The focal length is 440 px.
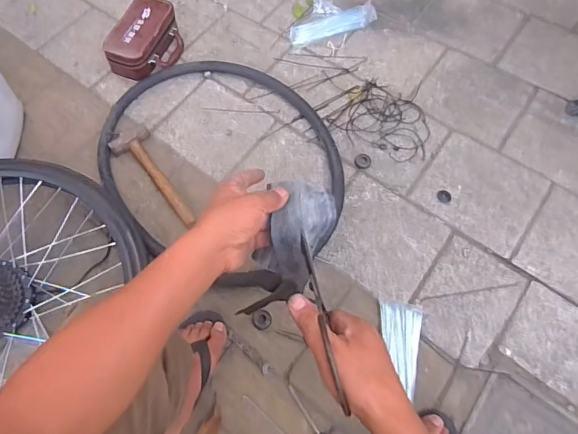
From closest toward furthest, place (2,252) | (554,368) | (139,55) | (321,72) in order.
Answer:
(2,252) < (554,368) < (139,55) < (321,72)

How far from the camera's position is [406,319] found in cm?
99.7

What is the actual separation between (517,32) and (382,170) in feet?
1.96

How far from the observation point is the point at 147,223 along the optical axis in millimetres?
1041

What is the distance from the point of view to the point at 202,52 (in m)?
1.21

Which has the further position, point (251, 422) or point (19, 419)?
point (251, 422)

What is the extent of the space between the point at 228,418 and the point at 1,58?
116.7cm

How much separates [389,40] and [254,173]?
0.87 meters

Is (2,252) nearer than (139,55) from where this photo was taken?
Yes

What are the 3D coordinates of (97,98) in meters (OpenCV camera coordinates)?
(-0.532, -0.330, 1.122)

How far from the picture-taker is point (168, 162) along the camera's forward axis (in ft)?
3.53

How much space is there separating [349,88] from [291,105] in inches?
6.56

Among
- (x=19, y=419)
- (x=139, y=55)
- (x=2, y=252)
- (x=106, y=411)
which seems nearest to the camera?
(x=19, y=419)

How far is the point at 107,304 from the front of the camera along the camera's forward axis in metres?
0.42

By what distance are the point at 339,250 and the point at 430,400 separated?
331mm

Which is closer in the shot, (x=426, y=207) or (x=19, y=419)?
(x=19, y=419)

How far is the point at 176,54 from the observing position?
1.20 m

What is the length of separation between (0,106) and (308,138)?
760 millimetres

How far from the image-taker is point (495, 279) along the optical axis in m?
1.03

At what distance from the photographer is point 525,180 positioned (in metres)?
1.11

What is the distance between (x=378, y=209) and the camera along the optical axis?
3.544ft

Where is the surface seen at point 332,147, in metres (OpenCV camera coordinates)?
(0.103, -0.179, 1.122)

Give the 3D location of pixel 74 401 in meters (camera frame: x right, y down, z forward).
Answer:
(-0.187, 0.158, 0.375)
